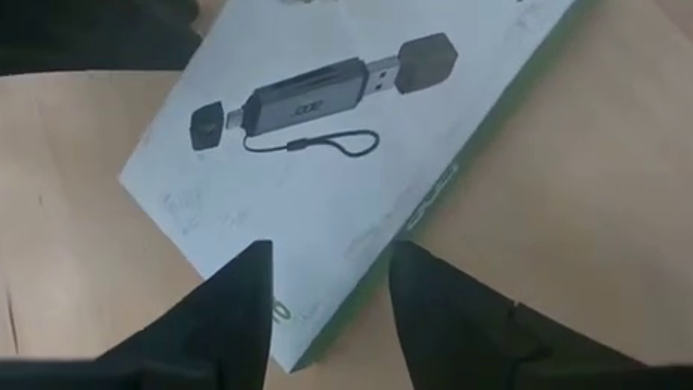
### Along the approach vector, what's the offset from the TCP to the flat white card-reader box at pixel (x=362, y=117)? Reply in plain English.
Around 31 mm forward.

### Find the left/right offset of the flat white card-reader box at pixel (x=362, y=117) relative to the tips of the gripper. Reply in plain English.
Around 9 mm to the right.

